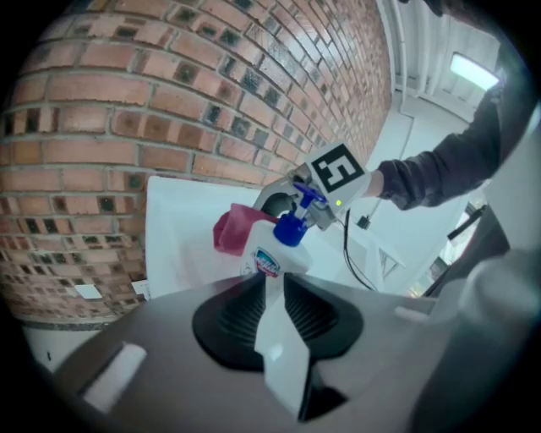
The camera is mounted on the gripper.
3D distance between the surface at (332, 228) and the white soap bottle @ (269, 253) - 659 mm
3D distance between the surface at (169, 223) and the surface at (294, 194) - 238 mm
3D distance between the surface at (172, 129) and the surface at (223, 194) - 209 mm
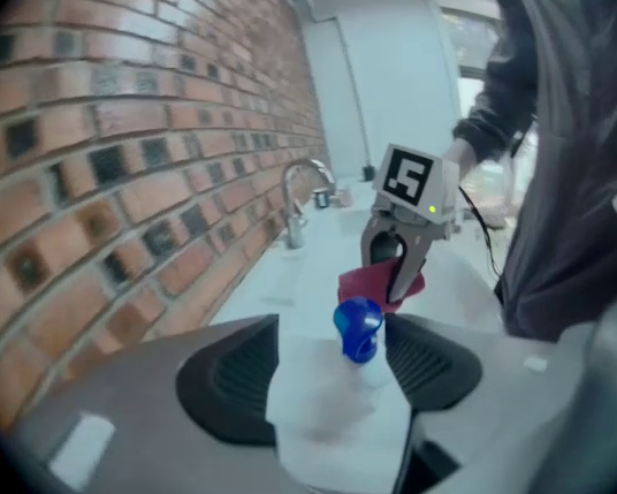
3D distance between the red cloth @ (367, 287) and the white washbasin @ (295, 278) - 246 mm
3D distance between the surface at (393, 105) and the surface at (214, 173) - 1737 mm
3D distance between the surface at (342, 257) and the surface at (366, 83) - 1705 mm
